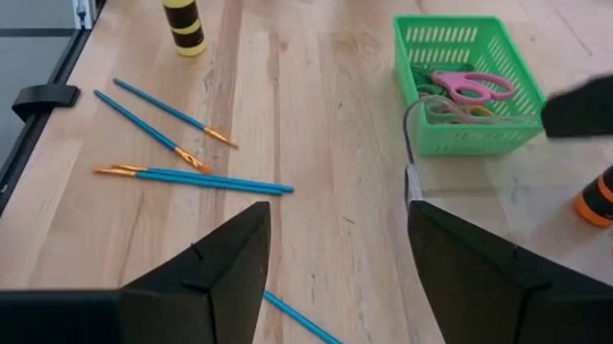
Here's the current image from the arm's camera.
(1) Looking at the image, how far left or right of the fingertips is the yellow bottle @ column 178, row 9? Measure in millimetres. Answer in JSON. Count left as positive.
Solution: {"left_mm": 140}
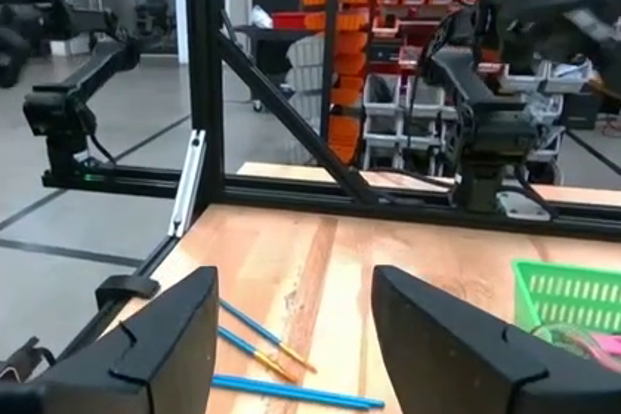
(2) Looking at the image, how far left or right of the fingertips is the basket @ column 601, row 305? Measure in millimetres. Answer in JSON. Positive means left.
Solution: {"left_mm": -299}
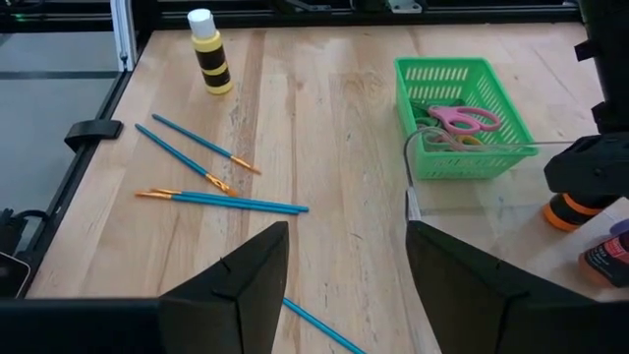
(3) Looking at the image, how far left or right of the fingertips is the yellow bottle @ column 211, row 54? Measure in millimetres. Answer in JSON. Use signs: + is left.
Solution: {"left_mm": 136}
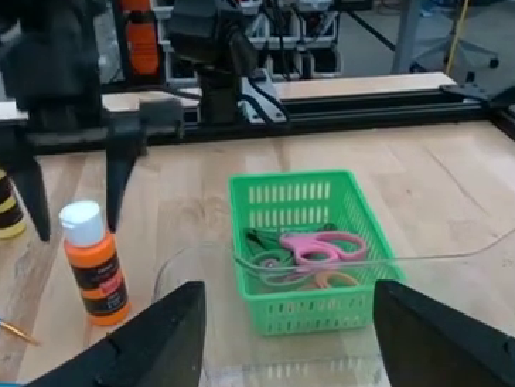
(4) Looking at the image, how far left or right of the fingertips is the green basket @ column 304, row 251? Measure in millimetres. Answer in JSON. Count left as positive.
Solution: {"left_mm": -38}
